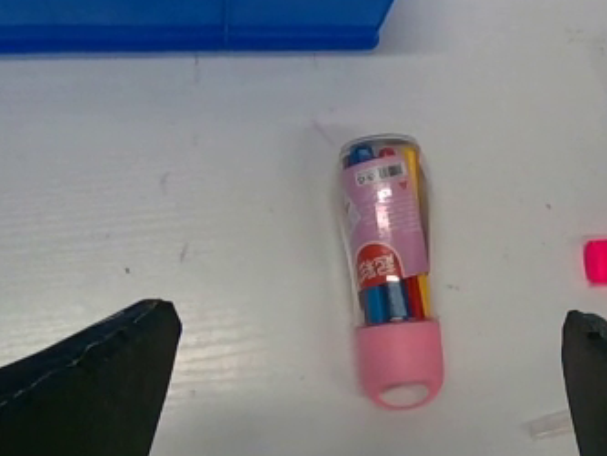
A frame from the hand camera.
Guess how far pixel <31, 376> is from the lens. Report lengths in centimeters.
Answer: 10.5 centimeters
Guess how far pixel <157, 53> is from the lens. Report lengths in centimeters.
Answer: 39.7 centimeters
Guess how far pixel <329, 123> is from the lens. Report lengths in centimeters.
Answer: 40.0 centimeters
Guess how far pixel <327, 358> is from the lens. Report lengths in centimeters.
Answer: 37.0 centimeters
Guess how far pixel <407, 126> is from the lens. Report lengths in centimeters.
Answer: 40.5 centimeters
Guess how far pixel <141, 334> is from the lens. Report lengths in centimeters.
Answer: 13.6 centimeters
